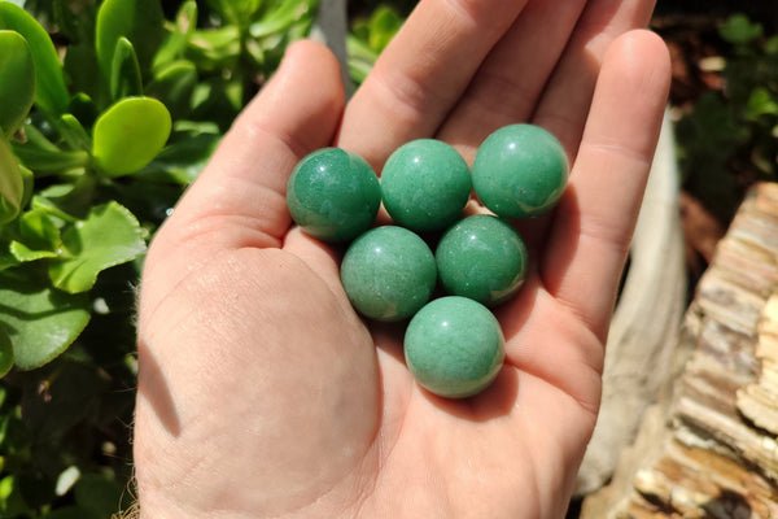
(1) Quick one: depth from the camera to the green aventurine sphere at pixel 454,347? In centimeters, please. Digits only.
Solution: 23.9
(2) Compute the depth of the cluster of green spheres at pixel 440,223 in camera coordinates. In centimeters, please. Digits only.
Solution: 26.5
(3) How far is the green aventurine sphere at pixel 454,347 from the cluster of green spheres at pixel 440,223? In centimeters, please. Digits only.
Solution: 3.8
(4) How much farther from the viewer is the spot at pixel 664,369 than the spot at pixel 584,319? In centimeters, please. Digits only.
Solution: 5.7
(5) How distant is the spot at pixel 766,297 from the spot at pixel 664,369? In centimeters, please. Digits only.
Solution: 4.1
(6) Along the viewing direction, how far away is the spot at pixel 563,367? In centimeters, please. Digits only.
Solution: 25.3
